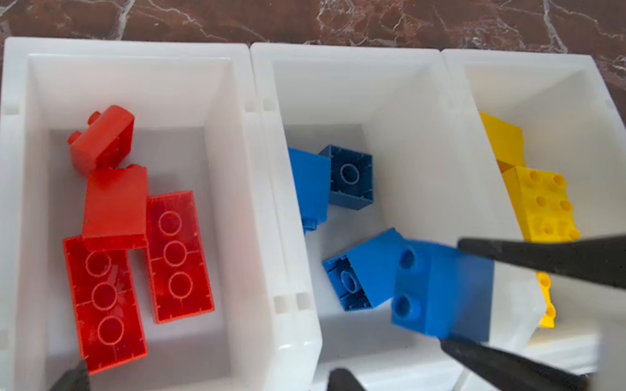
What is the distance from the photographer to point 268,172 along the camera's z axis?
0.202 meters

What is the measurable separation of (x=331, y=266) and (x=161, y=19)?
202 millimetres

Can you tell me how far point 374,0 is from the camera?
383 millimetres

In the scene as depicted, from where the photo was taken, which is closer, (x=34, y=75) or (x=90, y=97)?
(x=34, y=75)

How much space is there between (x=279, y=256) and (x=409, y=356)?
11.4 cm

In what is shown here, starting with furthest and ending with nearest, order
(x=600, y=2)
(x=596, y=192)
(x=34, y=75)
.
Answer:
(x=600, y=2) → (x=596, y=192) → (x=34, y=75)

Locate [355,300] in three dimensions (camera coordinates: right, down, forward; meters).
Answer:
(0.022, 0.058, 0.277)

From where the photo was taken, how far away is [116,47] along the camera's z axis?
185mm

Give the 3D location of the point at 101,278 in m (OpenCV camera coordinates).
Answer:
(-0.110, 0.041, 0.206)

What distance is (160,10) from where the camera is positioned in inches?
11.37

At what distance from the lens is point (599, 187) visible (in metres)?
0.326

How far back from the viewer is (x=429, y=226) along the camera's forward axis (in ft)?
0.914

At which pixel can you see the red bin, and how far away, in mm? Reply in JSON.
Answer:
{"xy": [9, 202], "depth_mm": 148}

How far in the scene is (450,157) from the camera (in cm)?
26.1

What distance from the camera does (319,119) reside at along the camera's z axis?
309 mm

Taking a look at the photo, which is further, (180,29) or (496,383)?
(180,29)

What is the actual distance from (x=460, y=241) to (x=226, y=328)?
5.44 inches

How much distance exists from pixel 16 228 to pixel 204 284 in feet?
0.345
